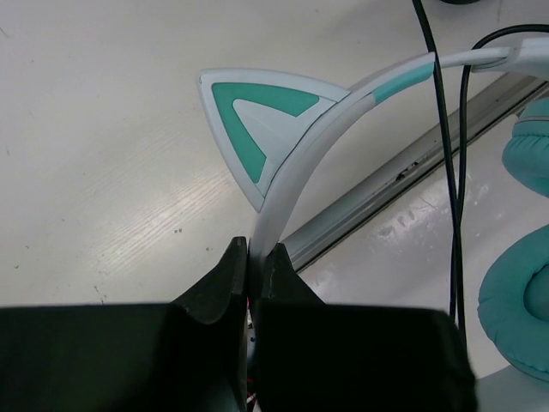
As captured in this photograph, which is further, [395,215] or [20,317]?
[395,215]

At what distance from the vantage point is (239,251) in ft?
0.396

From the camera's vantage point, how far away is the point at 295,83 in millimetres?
115

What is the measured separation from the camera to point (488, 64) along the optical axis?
125 mm

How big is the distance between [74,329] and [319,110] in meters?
0.101

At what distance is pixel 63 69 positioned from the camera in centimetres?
37.9

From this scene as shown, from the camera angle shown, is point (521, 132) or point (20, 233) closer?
point (521, 132)

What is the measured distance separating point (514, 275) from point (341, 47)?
1.055 feet

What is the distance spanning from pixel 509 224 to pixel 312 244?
0.250 metres

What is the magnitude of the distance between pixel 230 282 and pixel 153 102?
0.352 meters

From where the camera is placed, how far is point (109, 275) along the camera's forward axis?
1.286ft

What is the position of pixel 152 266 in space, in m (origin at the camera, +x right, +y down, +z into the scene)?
(-0.144, 0.067, 0.395)

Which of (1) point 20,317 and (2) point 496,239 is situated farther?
(2) point 496,239

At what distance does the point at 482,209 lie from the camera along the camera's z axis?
1.358 ft

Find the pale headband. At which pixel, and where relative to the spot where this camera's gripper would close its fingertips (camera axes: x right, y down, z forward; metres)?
(292, 176), offset (0.013, -0.028, -0.031)

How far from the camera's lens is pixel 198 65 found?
389 mm

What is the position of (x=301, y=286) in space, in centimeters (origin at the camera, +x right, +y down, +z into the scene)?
(0.7, 2.1, 9.1)

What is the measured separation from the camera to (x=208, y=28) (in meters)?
0.388
